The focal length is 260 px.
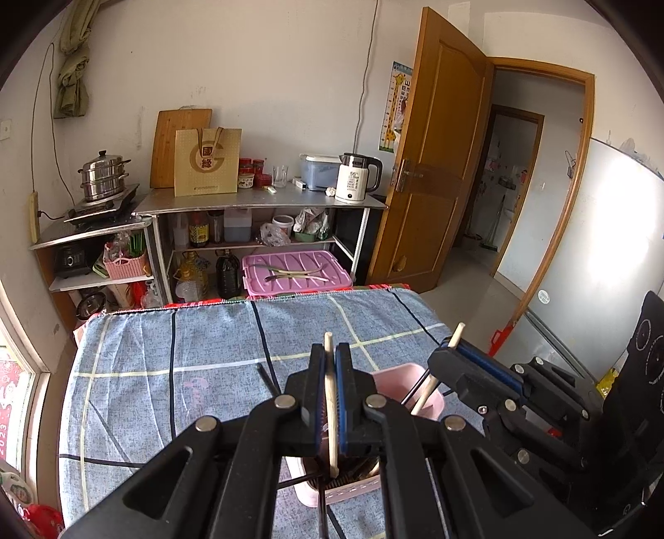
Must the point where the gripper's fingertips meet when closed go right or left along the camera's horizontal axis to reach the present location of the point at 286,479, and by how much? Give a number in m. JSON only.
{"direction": "left", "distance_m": 0.050}

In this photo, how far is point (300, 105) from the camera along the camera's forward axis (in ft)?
3.863

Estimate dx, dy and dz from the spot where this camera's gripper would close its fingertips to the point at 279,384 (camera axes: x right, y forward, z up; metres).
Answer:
(-0.072, 0.223, -0.113)

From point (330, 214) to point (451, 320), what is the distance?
45.53 inches

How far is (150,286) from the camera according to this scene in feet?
3.559

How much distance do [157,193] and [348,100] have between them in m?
1.203

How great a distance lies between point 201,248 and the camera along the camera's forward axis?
1.282 meters

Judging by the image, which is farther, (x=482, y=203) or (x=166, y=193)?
(x=482, y=203)

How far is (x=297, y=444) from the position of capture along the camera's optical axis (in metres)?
0.067

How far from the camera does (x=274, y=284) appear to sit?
1.204m

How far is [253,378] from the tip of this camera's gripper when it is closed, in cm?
27.1

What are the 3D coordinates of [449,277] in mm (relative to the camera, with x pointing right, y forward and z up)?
(1179, 2295, 71)

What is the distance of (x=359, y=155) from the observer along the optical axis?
1.082 meters

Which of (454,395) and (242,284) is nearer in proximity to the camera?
(454,395)

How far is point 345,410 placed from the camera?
0.248 feet

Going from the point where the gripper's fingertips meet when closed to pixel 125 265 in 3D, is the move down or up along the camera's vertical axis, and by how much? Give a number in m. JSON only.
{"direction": "up", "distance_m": 0.120}

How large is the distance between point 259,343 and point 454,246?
10.489ft

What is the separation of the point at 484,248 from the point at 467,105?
271.6 centimetres

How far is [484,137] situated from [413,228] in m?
0.923

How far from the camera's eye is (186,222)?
1177 millimetres

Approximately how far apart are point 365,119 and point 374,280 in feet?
3.423

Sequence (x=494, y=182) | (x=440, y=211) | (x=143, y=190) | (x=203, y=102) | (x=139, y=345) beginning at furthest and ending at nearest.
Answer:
1. (x=494, y=182)
2. (x=440, y=211)
3. (x=143, y=190)
4. (x=203, y=102)
5. (x=139, y=345)

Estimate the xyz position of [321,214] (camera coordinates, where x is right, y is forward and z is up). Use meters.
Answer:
(-0.038, 1.480, 0.423)

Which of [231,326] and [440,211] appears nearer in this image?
[231,326]

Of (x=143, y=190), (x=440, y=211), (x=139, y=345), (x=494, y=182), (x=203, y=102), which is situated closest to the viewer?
(x=139, y=345)

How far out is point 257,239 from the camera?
4.656 ft

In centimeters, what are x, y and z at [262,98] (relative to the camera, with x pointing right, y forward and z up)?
(-35.6, 107.8, 101.6)
